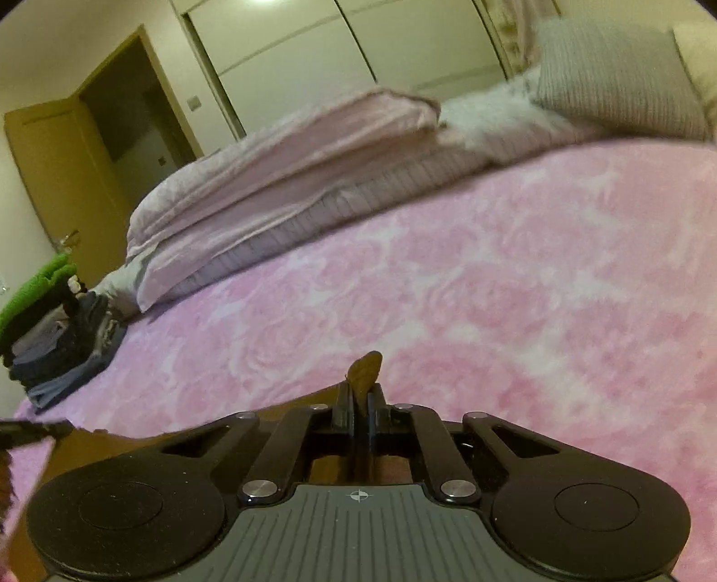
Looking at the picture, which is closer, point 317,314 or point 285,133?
point 317,314

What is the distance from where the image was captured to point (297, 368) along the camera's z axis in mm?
309

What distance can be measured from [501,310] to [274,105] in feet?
6.143

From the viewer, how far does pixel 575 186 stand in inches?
14.38

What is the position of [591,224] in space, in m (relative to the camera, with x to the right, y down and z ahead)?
(0.244, -0.075, 0.288)

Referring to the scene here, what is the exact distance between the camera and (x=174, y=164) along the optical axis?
2.136m

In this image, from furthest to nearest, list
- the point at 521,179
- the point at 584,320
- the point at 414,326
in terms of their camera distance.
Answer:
1. the point at 521,179
2. the point at 414,326
3. the point at 584,320

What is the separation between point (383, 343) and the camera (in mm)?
285

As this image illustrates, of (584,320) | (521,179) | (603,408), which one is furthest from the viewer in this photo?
(521,179)

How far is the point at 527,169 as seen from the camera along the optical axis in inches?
18.71

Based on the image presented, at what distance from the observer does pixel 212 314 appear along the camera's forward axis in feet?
1.735

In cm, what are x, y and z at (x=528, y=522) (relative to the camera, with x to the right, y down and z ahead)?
(3.1, 4.0, 4.4)

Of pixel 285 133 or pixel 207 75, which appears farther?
pixel 207 75

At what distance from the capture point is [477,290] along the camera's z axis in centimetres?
29.0

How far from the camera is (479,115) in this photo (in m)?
0.491

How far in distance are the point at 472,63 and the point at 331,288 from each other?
1.725 meters

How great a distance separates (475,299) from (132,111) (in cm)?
273.7

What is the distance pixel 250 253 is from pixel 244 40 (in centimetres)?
171.0

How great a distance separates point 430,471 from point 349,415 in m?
0.038

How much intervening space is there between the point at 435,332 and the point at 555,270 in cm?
12.3

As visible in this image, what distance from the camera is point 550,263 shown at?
0.890 feet

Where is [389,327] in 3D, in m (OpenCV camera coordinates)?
(0.028, 0.032, 0.300)

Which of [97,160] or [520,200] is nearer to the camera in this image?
[520,200]
